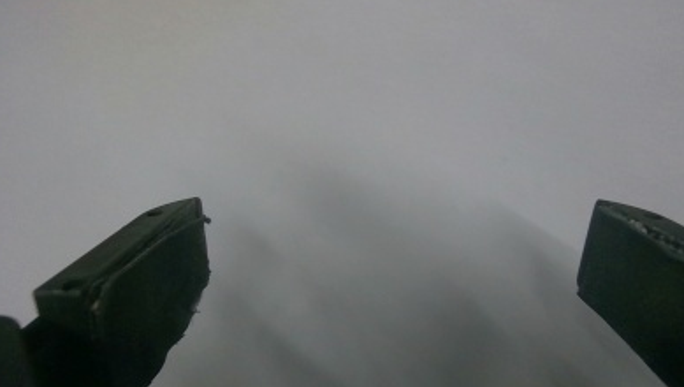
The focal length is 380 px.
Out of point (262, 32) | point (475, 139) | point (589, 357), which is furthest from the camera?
point (262, 32)

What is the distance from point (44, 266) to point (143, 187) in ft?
0.13

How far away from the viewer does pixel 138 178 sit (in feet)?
0.47

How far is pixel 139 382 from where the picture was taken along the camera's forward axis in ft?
0.21

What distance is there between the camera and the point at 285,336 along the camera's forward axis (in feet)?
0.38

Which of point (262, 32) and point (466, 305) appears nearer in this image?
point (466, 305)

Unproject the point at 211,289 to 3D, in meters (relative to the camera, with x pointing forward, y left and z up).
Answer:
(0.123, 0.041, -0.031)

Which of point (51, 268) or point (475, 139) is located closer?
point (51, 268)

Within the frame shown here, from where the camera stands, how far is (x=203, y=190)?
0.14 m

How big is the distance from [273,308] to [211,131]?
0.08 m

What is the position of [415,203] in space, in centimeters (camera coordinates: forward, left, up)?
(13.9, -2.7, -0.4)

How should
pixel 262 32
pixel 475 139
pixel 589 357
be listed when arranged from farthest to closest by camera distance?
1. pixel 262 32
2. pixel 475 139
3. pixel 589 357

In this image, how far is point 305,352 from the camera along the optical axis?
0.11 metres

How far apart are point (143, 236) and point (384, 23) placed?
0.16m

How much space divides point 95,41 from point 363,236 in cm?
15.7

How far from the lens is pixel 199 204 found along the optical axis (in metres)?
0.09

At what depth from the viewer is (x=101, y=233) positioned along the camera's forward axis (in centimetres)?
13.2

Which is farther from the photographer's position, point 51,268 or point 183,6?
point 183,6

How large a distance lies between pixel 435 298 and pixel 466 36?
13.2cm

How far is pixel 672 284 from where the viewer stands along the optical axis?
6.6 cm

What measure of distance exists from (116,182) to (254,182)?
50 millimetres

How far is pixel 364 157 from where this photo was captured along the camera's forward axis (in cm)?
14.9

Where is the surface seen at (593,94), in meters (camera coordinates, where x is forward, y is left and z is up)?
(0.168, -0.113, 0.045)
